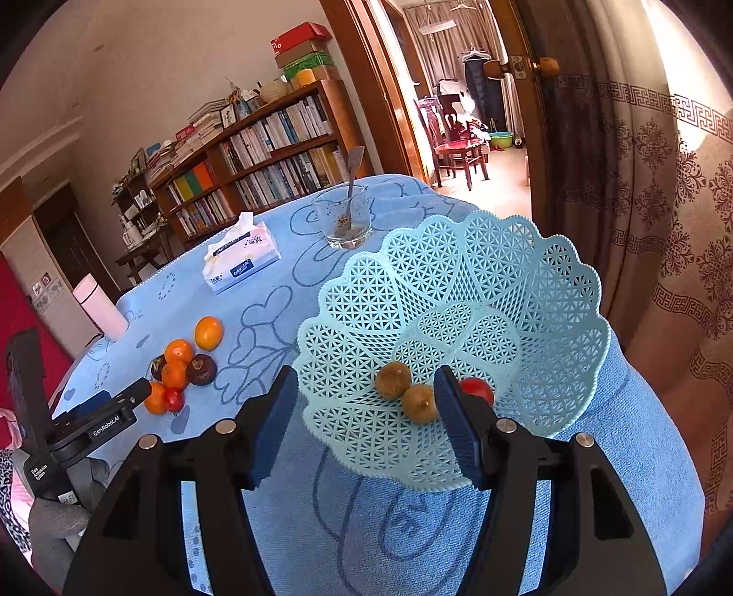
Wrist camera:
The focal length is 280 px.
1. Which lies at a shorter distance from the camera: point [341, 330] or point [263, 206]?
Point [341, 330]
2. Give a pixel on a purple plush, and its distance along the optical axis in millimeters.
The camera can't see the purple plush from here.
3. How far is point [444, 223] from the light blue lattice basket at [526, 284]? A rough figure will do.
90 millimetres
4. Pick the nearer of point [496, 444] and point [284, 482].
Point [496, 444]
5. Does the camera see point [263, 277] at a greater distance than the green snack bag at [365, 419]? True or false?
I can't tell, because I don't see any green snack bag.
